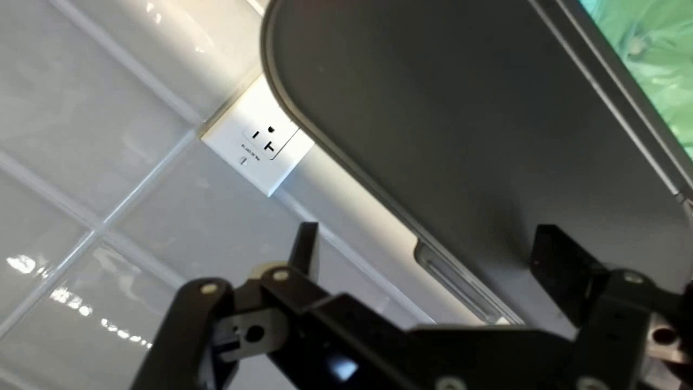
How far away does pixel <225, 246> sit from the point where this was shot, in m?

0.32 meters

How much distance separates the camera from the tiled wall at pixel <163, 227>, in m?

0.30 meters

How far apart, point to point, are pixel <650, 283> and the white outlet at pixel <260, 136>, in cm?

27 centimeters

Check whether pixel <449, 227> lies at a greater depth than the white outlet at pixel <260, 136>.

no

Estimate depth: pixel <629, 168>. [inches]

8 inches

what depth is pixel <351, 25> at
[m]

0.15 meters

